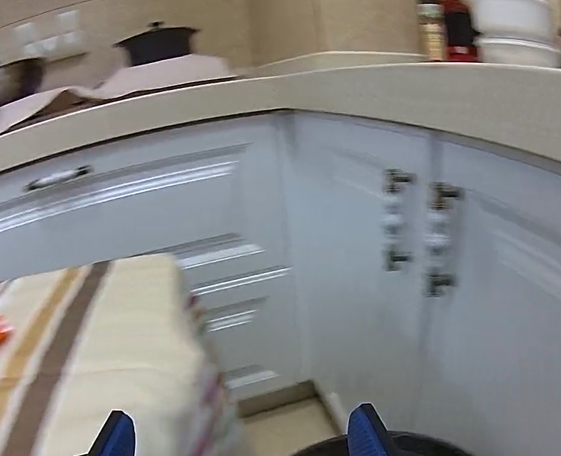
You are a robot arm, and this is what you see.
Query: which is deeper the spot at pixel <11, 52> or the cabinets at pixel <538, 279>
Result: The spot at pixel <11, 52>.
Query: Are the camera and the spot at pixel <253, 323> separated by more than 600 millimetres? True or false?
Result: True.
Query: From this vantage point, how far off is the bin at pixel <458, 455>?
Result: 34.2 centimetres.
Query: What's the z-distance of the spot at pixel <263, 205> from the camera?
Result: 79.0 centimetres.
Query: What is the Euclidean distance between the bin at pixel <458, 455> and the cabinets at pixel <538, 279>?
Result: 19.3 centimetres.
